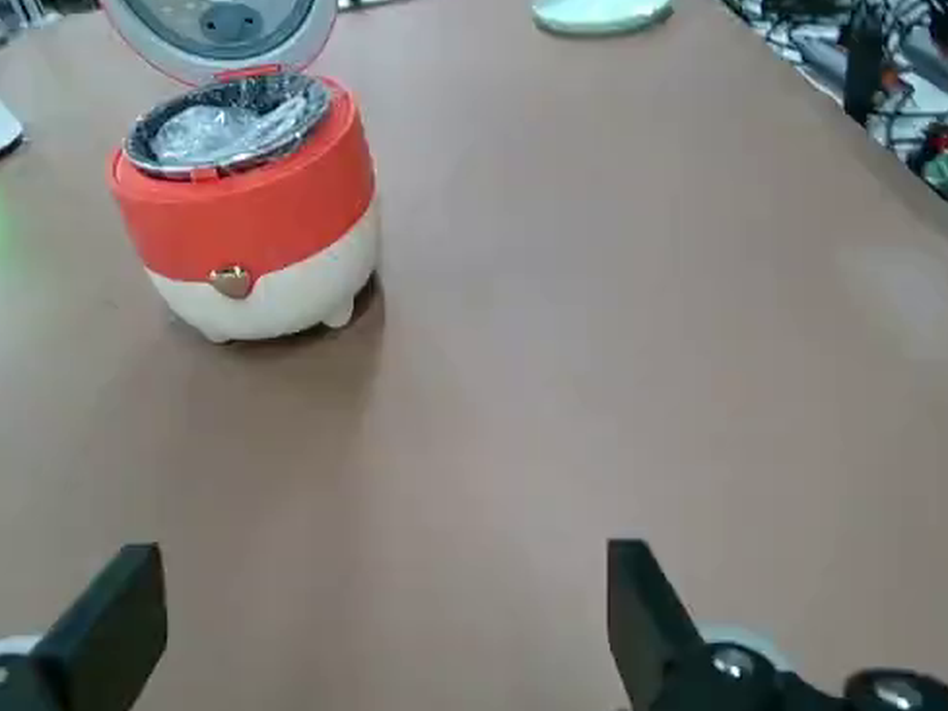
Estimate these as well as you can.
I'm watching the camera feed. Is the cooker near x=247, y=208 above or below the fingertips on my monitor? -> above
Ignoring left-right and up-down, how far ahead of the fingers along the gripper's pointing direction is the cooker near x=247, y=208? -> about 0.314 meters
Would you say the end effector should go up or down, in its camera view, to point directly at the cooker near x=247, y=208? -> up
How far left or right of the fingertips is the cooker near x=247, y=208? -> 0.107 meters to the left
